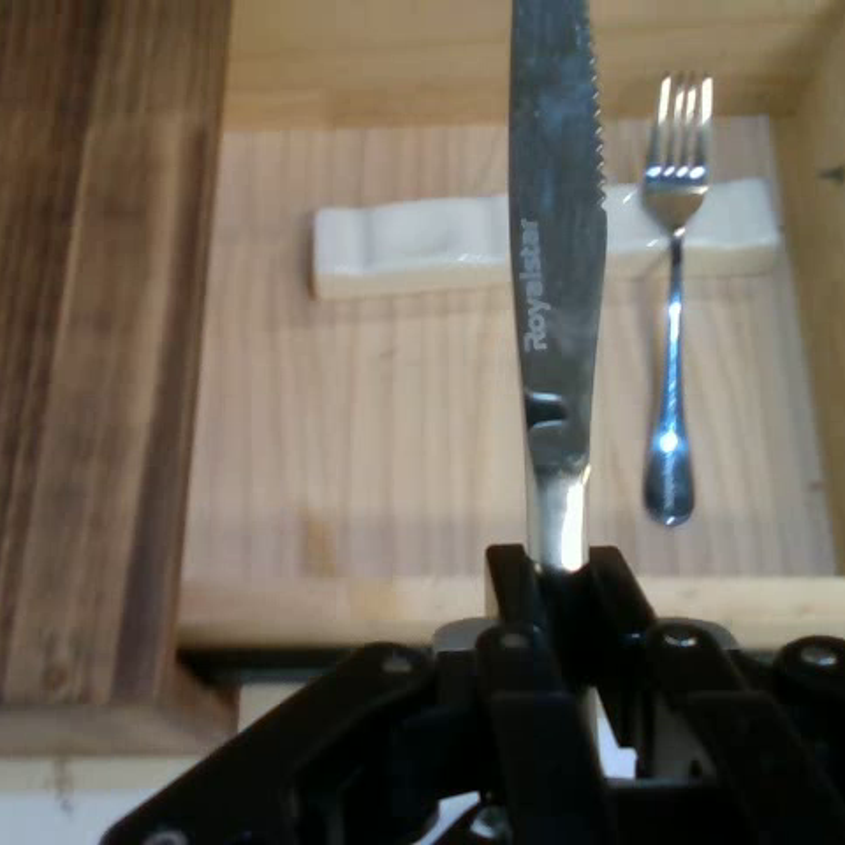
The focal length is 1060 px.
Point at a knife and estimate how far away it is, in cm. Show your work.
Pixel: (558, 219)
Endpoints: (514, 286), (602, 283)
Span in the image = sqrt((602 - 514)^2 + (286 - 283)^2) = 88 px
Real span: about 1.4 cm
Distance = focal length * real span / span in the image = 1060 * 1.4 / 88 = 16.9 cm
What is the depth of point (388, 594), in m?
0.355
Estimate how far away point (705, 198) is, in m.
0.495
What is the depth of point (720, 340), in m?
0.486
